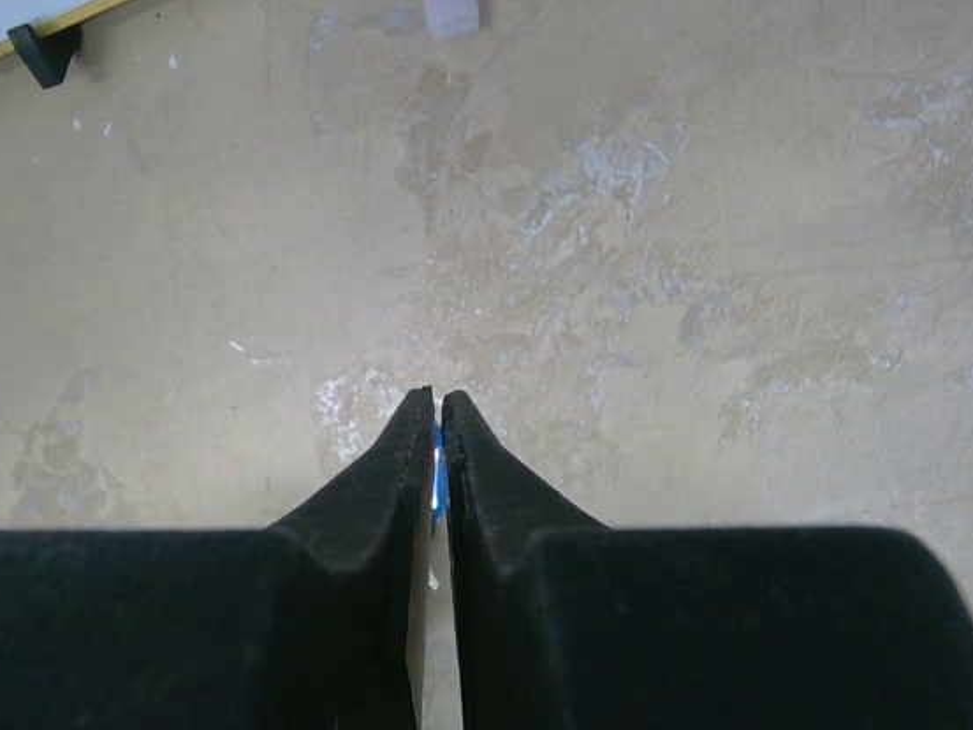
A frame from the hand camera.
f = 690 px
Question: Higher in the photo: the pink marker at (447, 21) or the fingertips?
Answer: The pink marker at (447, 21)

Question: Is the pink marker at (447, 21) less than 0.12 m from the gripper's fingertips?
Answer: No

